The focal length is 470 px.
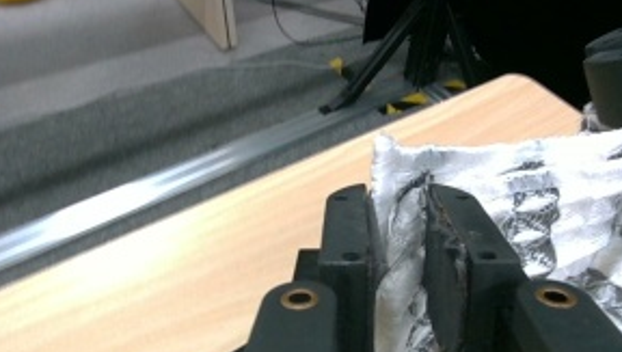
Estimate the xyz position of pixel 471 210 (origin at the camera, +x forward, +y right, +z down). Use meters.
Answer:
(0.088, 0.031, 0.007)

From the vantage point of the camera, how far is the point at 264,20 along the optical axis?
1.789 m

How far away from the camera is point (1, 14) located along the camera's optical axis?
1.768 meters

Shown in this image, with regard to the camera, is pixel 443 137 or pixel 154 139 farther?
pixel 154 139

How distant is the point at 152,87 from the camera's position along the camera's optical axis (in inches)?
59.34

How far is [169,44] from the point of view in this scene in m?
1.673

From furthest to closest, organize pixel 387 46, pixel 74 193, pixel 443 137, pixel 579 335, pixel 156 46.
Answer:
pixel 156 46 > pixel 387 46 > pixel 74 193 > pixel 443 137 > pixel 579 335

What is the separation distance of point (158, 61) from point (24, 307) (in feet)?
4.530

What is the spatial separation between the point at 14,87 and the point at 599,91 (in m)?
1.682

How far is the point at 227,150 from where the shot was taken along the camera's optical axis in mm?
1314

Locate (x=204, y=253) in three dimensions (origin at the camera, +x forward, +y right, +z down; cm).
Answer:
(36.3, -8.0, 5.9)

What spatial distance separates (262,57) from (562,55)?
95.3 cm

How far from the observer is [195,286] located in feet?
1.130

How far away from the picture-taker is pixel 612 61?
5.05 inches

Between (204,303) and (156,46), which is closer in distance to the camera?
(204,303)

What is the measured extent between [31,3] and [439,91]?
4.919 ft

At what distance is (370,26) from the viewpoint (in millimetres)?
1429

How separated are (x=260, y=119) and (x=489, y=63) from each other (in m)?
0.691

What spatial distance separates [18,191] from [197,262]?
1067 millimetres

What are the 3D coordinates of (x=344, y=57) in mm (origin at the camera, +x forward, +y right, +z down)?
(1645, 120, -414)

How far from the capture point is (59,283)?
0.347m

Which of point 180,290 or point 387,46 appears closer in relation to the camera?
point 180,290

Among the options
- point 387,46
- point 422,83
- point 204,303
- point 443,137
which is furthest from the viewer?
point 422,83
